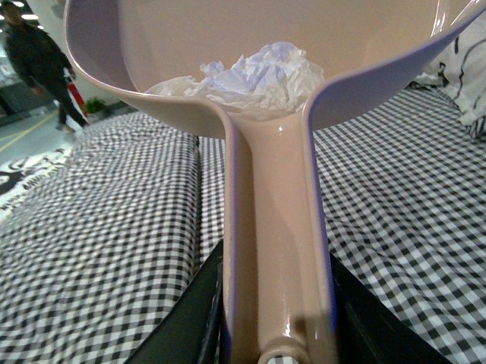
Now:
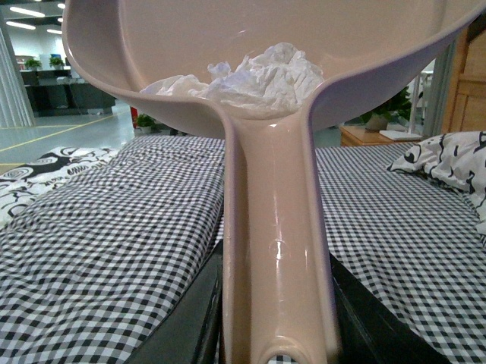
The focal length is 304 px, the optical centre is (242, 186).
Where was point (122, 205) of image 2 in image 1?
[90, 208]
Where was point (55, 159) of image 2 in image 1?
[6, 177]
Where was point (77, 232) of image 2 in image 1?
[48, 255]
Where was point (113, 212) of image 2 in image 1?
[82, 219]
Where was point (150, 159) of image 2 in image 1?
[108, 147]
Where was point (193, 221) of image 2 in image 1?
[171, 201]
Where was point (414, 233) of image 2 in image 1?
[401, 144]
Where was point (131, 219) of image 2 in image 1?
[105, 221]
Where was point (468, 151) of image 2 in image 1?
hidden
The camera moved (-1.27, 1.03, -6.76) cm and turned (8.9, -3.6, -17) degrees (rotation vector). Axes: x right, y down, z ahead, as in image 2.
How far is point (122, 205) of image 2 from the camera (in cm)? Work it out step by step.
Match in image 1: (90, 208)
Lens distortion: small
With the camera's turn undone = (90, 208) rotated by (-8.9, 3.6, 17) degrees = (105, 212)
Shift in x = 105 - 122 = -17 px
Pixels from centre = 105 - 242 = -137 px
Depth = (focal length × move right - pixels from centre × move ahead) / shift = (304 × (-1.27) - (-137) × (-6.76)) / (-17) = (-386.08 - 926.12) / (-17) = -1312.2 / (-17) = 77.2 cm
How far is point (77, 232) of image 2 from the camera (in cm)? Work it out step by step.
Match in image 1: (48, 255)
Lens distortion: small
With the camera's turn undone = (48, 255) rotated by (-8.9, 3.6, 17) degrees = (50, 244)
Shift in x = 50 - 77 = -27 px
Pixels from centre = 50 - 242 = -192 px
Depth = (focal length × move right - pixels from centre × move ahead) / shift = (304 × (-1.27) - (-192) × (-6.76)) / (-27) = (-386.08 - 1297.92) / (-27) = -1684 / (-27) = 62.4 cm
